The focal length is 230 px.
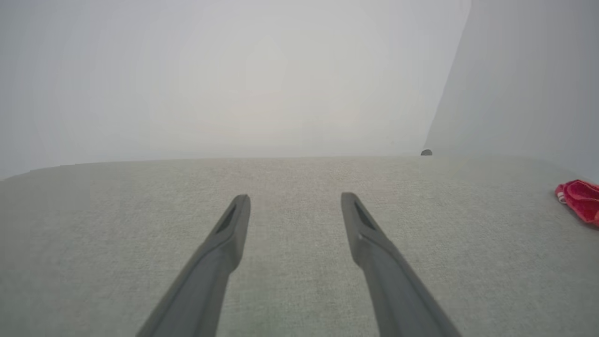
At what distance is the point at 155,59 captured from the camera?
468 millimetres

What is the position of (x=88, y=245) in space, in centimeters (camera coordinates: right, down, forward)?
(-20.8, 8.4, 22.0)

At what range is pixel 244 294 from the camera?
0.18 metres

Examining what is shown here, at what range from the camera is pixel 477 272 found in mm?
206

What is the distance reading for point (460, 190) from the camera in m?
0.32

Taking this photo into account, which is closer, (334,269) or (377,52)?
(334,269)

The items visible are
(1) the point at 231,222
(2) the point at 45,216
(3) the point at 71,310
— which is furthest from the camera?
(2) the point at 45,216

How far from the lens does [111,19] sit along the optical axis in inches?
16.30

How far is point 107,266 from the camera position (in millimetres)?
201

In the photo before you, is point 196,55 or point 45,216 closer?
point 45,216

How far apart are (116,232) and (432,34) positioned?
670 mm

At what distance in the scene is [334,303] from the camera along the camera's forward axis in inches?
7.05

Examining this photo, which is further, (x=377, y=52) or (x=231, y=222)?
(x=377, y=52)

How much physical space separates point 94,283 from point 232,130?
1.369 ft

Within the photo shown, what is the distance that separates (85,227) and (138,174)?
113 millimetres

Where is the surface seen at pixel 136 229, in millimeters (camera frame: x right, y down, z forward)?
(-172, 73, 240)

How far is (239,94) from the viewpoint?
20.68 inches

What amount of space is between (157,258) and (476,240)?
31.7cm

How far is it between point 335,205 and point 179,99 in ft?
1.42

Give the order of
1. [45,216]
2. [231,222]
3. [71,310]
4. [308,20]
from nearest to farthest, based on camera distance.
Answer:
[231,222], [71,310], [45,216], [308,20]

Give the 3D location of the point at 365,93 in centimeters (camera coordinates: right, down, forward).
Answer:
(16.0, -16.5, 56.0)

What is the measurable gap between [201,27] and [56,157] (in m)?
0.48

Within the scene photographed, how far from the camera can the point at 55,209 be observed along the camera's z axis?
26.8 cm
